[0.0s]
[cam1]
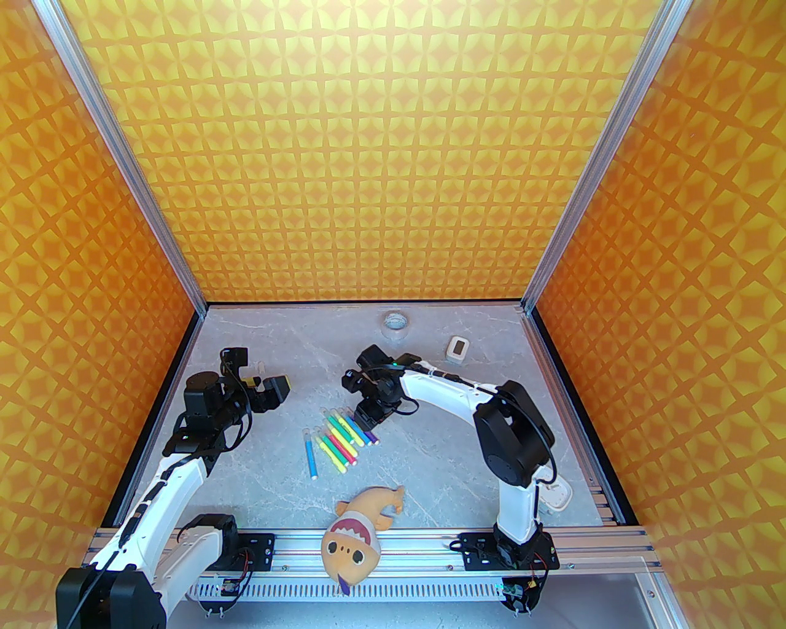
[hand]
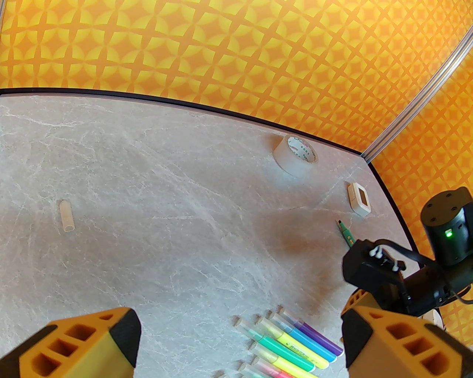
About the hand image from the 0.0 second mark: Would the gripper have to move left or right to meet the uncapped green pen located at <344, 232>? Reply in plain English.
Right.

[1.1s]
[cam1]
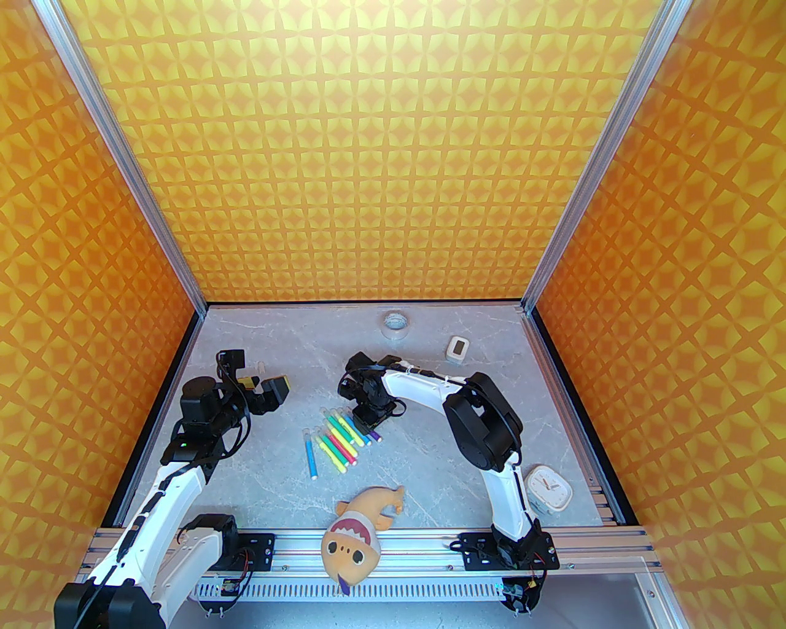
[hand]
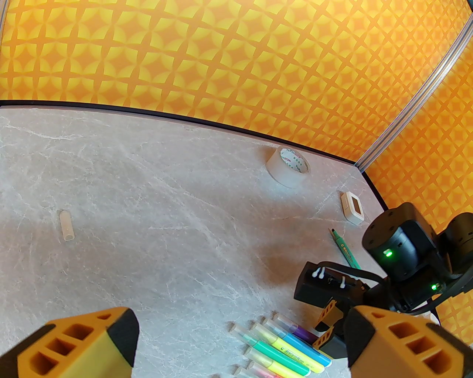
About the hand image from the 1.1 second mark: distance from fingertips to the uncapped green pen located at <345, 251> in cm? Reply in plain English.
That's about 44.7 centimeters.

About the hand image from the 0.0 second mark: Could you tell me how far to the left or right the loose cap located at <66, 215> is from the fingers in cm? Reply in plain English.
About 19.6 centimeters to the left, I think.

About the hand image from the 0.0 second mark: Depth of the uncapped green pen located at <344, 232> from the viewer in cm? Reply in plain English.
That's 47.1 centimeters.

